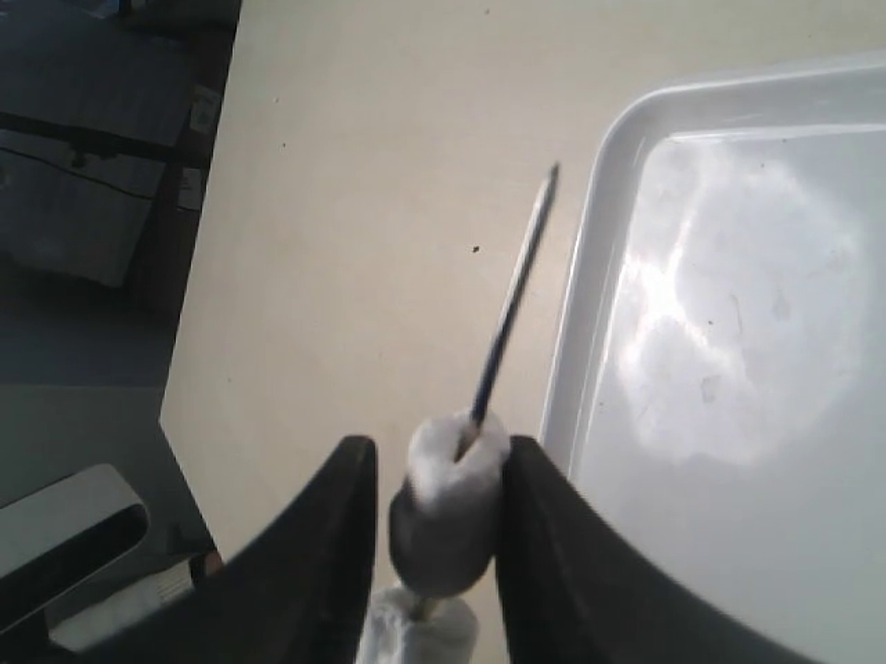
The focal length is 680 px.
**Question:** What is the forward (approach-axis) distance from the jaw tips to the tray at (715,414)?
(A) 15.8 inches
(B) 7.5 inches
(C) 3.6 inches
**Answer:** (C)

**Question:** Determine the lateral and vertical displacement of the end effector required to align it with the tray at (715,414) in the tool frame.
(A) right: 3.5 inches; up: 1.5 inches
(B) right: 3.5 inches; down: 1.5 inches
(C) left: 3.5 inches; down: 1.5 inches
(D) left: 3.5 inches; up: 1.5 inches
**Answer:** (B)

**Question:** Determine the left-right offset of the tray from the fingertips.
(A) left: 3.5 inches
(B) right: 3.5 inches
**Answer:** (B)

